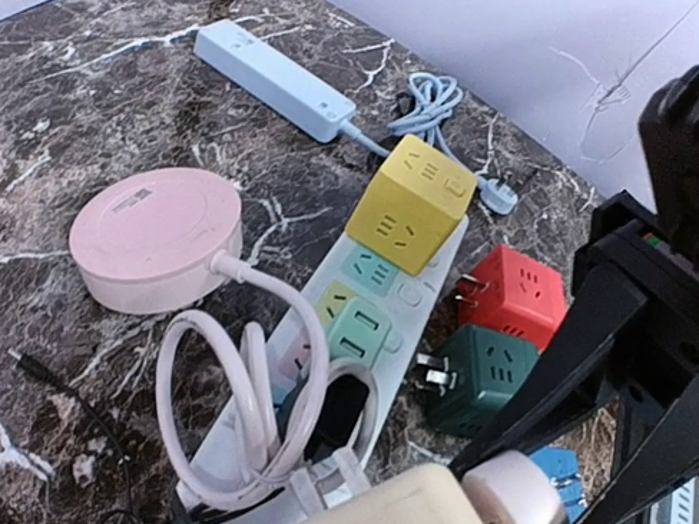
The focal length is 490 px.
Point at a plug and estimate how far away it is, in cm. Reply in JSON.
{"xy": [497, 195], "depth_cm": 46.6}
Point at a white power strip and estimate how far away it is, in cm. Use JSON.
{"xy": [401, 297], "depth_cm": 30.0}
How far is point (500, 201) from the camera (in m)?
0.467
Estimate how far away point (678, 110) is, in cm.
6.6
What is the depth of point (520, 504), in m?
0.119
